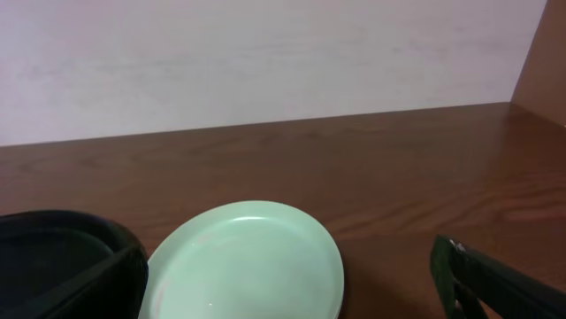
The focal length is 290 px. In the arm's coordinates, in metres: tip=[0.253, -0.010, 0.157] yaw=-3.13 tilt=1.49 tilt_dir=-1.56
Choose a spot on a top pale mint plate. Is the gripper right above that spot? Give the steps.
Top pale mint plate: at (248, 265)
Going straight down, the gripper lands: below the image
Error right in the image ≈ -0.044 m
Error up in the image ≈ 0.140 m
Image right, in the arm's axes = (cos(yaw), sin(yaw)) = (cos(-3.13), sin(-3.13)) = (-1.000, -0.012)
Image up, in the arm's axes = (-sin(yaw), cos(yaw)) = (0.012, -1.000)
Move = error right × image right + error up × image up = -0.044 × (-1.000, -0.012) + 0.140 × (0.012, -1.000) = (0.046, -0.139) m
Goal = tip + move = (0.253, -0.010) + (0.046, -0.139) = (0.299, -0.149) m
Distance to move = √(0.046² + (-0.139)²) = 0.146 m
Lined up (within 0.02 m)? 0.146 ≥ 0.02, so no
